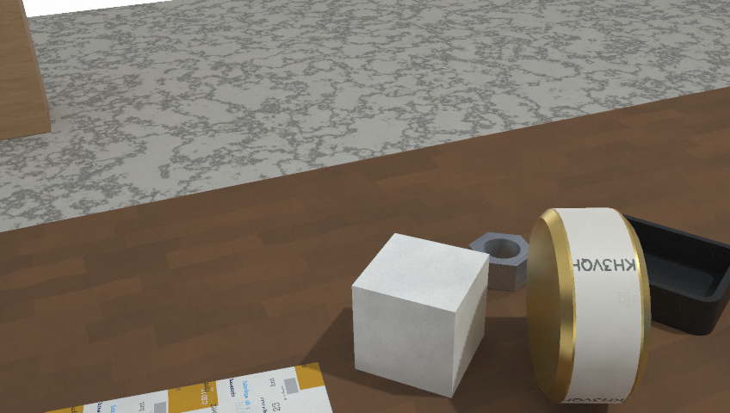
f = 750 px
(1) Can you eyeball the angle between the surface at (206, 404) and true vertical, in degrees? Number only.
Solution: 90
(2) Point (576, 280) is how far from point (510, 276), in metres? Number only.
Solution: 0.116
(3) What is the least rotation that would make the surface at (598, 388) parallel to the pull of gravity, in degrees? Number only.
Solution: 15
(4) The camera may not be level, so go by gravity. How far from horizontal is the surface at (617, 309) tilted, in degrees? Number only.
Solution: 54
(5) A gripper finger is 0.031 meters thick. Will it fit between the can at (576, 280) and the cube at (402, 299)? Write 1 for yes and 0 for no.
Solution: 0
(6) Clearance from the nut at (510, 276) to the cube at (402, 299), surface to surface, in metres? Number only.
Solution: 0.039
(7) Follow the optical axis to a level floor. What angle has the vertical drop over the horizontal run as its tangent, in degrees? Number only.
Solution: 30
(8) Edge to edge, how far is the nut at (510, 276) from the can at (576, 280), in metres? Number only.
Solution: 0.030
